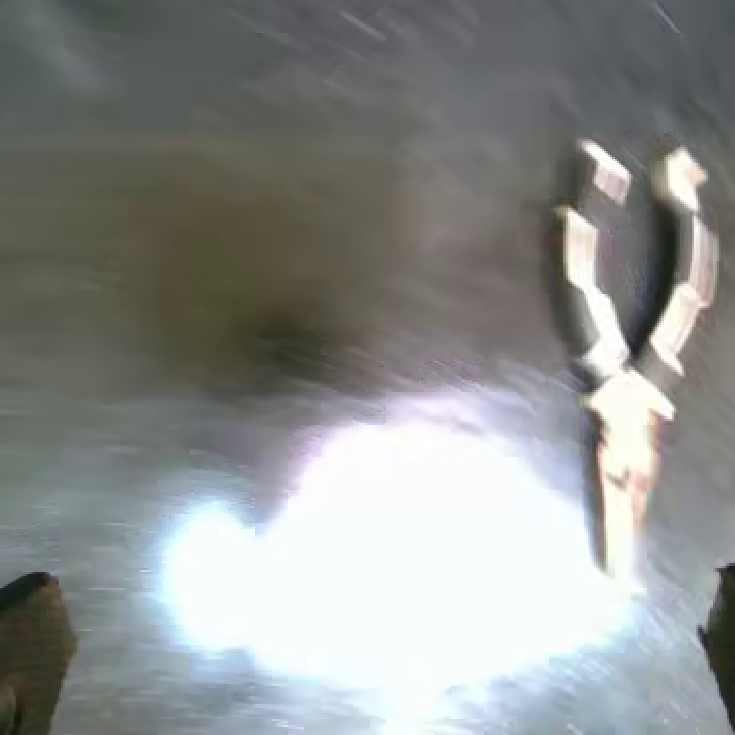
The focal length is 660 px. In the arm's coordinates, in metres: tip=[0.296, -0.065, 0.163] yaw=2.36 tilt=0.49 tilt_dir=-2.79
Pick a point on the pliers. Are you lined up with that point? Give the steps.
Pliers: pixel (623, 352)
Where the gripper would land: (310, 456)
Offset right in the image ≈ 0.122 m
Offset up in the image ≈ 0.040 m
Image right, in the arm's axes = (cos(yaw), sin(yaw)) = (cos(2.36), sin(2.36)) = (-0.710, 0.704)
Image up, in the arm's axes = (-sin(yaw), cos(yaw)) = (-0.704, -0.710)
Move = offset right × image right + offset up × image up = 0.122 × (-0.710, 0.704) + 0.040 × (-0.704, -0.710) = (-0.115, 0.057) m
New position = tip + move = (0.296, -0.065) + (-0.115, 0.057) = (0.181, -0.008) m
Length of the move = √((-0.115)² + 0.057²) = 0.128 m
Lined up (within 0.02 m)? 0.128 ≥ 0.02, so no
